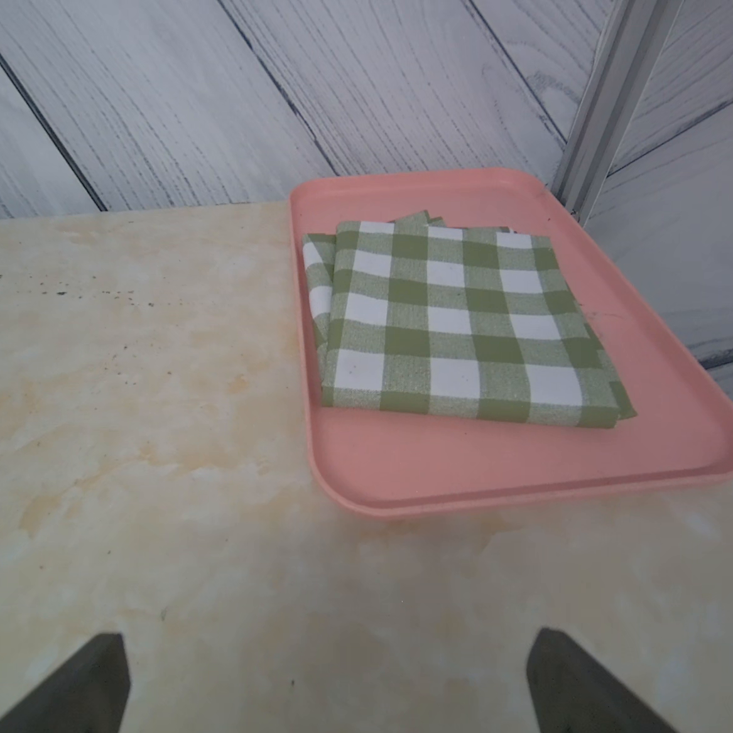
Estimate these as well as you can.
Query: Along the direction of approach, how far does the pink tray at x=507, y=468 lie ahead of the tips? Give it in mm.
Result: 103 millimetres
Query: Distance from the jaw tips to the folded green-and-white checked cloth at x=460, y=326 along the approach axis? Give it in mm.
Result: 172 millimetres
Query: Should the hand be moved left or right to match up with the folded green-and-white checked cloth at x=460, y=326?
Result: Right
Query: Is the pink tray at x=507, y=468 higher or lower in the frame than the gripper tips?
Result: Higher
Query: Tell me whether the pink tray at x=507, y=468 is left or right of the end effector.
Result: Right
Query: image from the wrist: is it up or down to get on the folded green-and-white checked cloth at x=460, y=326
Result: Up
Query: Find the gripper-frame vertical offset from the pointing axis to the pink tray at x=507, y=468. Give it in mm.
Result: Down by 30 millimetres
